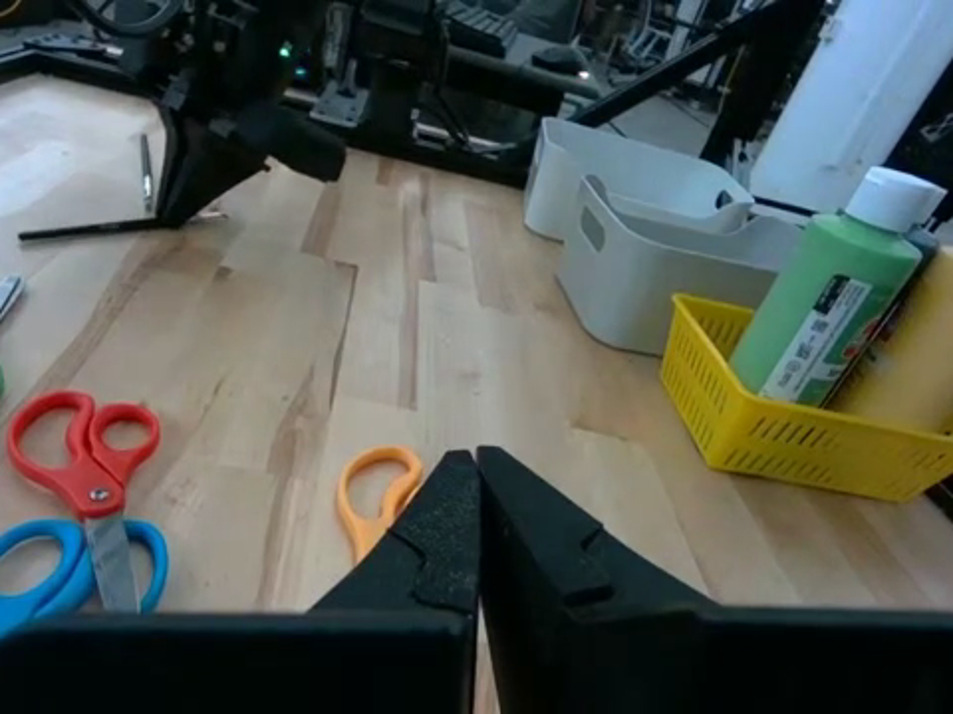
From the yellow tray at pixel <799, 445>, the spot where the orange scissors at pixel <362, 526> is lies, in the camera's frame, 22.1 cm left, 2.2 cm down and 7.8 cm back.
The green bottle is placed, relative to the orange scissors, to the right in this shot.
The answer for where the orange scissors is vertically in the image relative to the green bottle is down.
